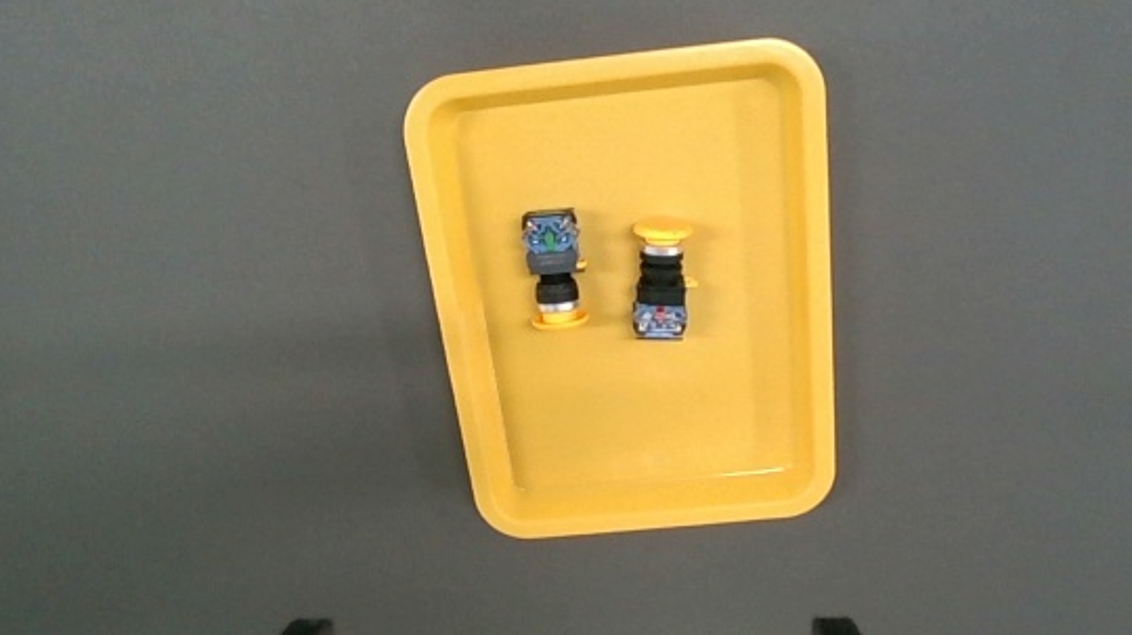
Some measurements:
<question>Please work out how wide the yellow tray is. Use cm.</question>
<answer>26.6 centimetres</answer>
